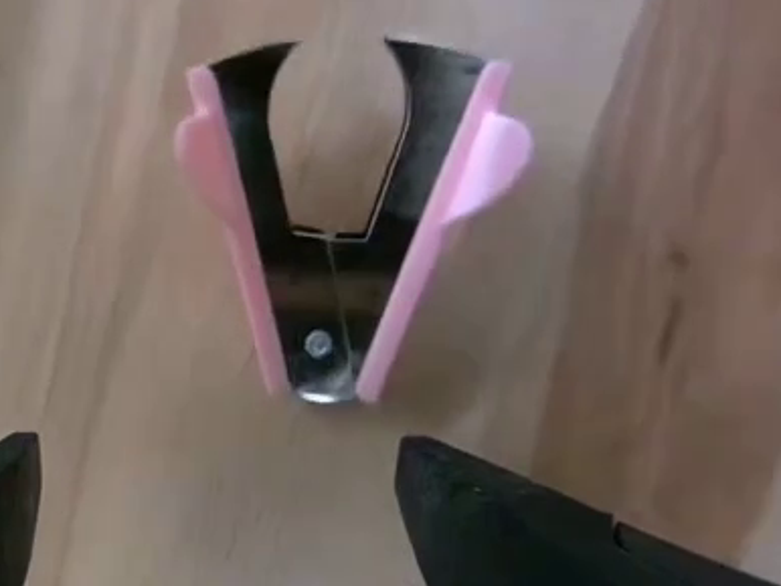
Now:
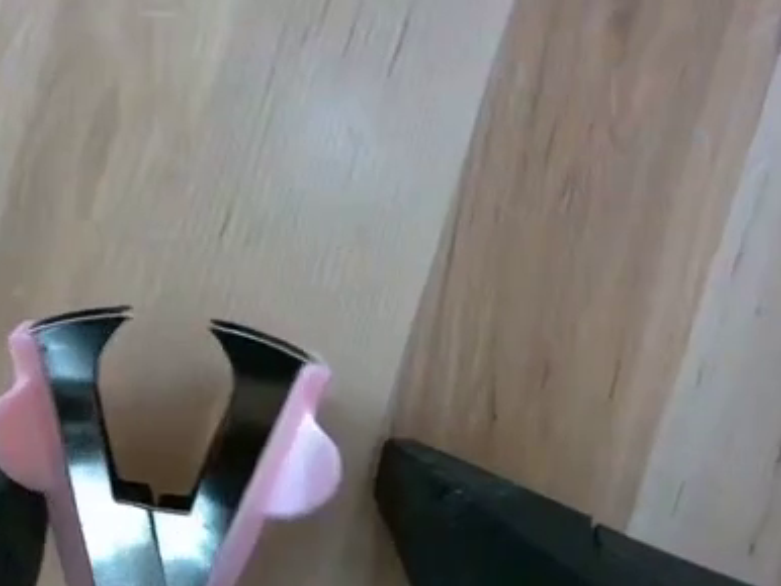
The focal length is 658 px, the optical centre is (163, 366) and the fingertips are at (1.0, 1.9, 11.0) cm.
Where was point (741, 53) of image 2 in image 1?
out of view
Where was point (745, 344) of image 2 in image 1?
out of view
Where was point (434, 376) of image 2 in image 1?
[645, 107]
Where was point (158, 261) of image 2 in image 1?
[342, 8]
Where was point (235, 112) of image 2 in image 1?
out of view
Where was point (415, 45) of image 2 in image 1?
out of view
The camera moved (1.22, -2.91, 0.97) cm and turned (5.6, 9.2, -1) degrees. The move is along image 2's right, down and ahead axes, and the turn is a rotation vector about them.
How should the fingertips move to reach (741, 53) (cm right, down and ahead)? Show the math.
In image 1: out of view, so can't triangulate
Estimated depth ~ 9.5 cm
Right of the camera = (x - centre x) * depth / focal length = (741 - 163) * 9.5 / 658 = 8.3 cm
Down from the camera = (y - centre y) * depth / focal length = (53 - 366) * 9.5 / 658 = -4.5 cm
Offset = (right, down, depth) - fingertips = (8.3, -4.5, 9.5) - (1.0, 1.9, 11.0) = (7.3, -6.4, -1.5) cm
Would the fingertips close on that exact spot? no
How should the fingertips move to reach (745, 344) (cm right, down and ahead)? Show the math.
In image 1: out of view, so can't triangulate
Estimated depth ~ 9.7 cm
Right of the camera ~ 8.7 cm
Down from the camera ~ -0.3 cm
Offset = (right, down, depth) - fingertips = (8.7, -0.3, 9.7) - (1.0, 1.9, 11.0) = (7.7, -2.2, -1.3) cm
Would the fingertips close on that exact spot? no
